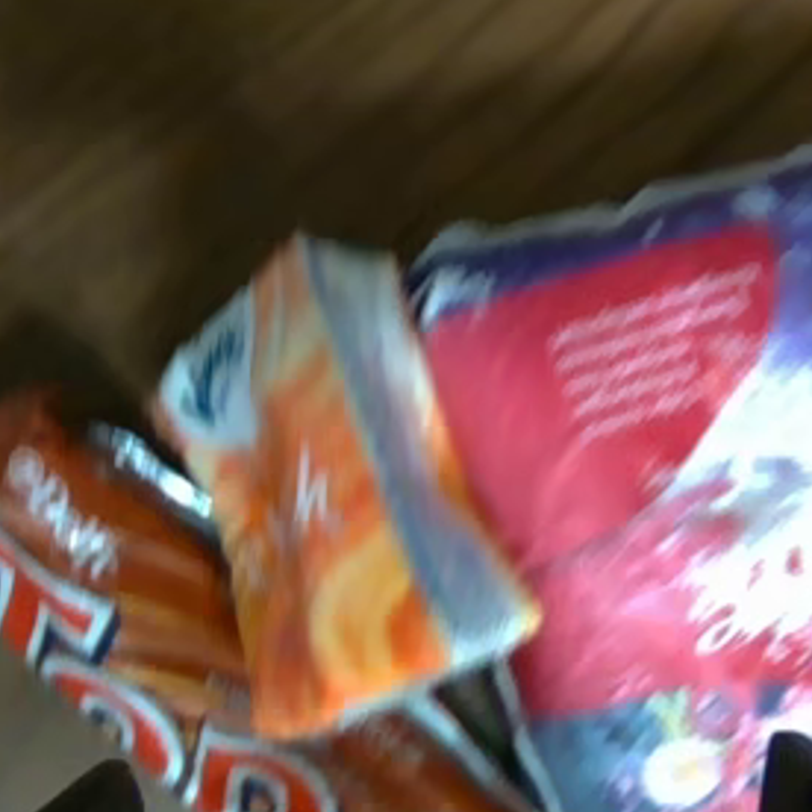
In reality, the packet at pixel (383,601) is 4.5 centimeters wide.
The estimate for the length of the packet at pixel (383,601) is 7.2 centimeters.
